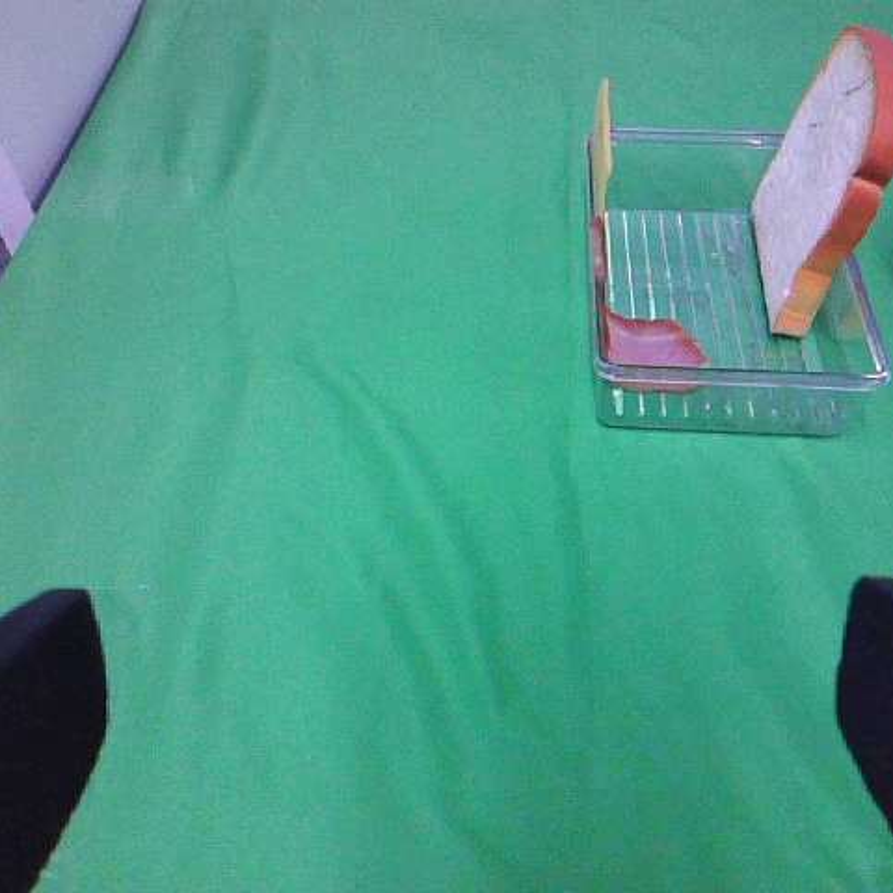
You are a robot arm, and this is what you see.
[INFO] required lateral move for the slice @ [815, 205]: right
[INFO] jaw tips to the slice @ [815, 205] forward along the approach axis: 36 cm
